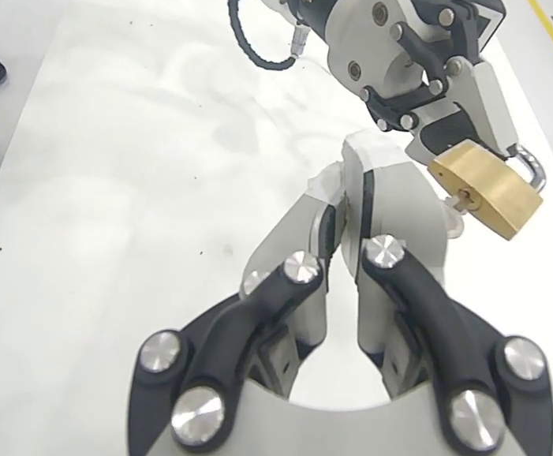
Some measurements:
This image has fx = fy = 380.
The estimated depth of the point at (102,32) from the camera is 37.7 cm.
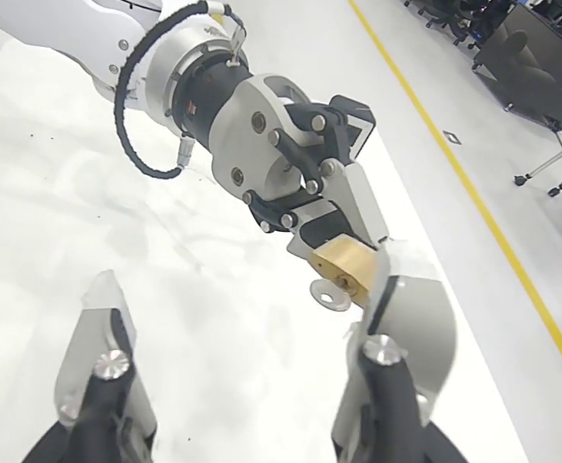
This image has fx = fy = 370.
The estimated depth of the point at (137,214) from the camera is 37.5 cm.
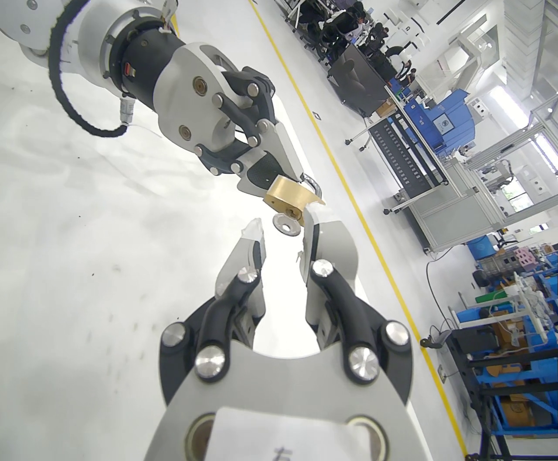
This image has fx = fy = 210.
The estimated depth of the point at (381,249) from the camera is 205.1 cm.
